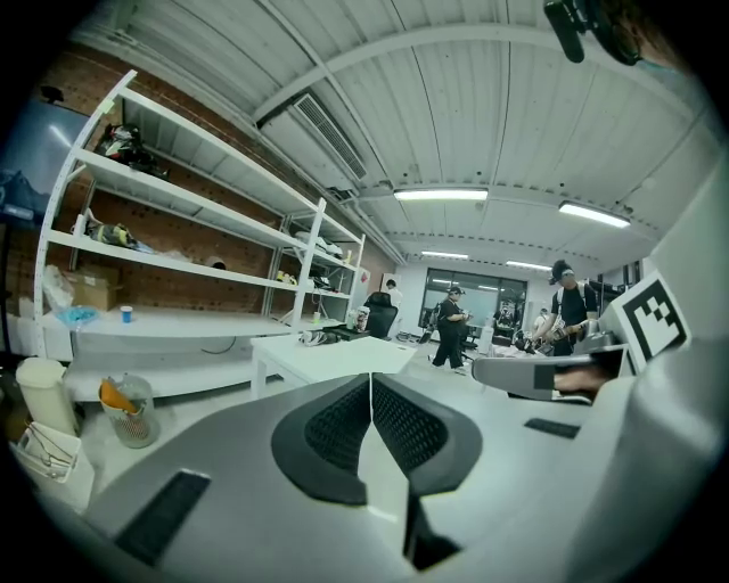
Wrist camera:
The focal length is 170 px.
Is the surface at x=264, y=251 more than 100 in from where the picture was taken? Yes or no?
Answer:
No.
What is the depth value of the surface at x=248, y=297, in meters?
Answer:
The surface at x=248, y=297 sits about 1.783 m away.
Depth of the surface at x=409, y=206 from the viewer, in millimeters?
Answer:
Roughly 3036 mm.
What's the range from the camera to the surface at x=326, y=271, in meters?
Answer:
Somewhere near 2.819 m.
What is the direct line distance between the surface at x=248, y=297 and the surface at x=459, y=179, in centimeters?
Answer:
About 315.5 cm, straight-line.
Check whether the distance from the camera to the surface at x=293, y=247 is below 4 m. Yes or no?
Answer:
Yes.
